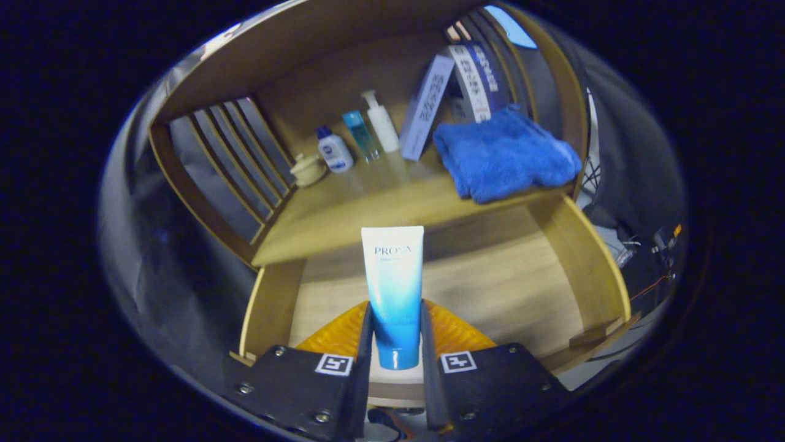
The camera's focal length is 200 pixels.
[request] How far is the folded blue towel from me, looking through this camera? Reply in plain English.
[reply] Its depth is about 21.9 centimeters.
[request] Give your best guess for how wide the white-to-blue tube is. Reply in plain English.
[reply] I'd say 3.4 centimeters.
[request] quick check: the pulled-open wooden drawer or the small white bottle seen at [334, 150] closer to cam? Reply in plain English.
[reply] The pulled-open wooden drawer is in front.
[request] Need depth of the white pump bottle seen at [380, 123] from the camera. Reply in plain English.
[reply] Its depth is about 40.6 centimeters.
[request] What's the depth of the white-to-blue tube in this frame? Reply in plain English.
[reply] The camera is 12.2 centimeters from the white-to-blue tube.
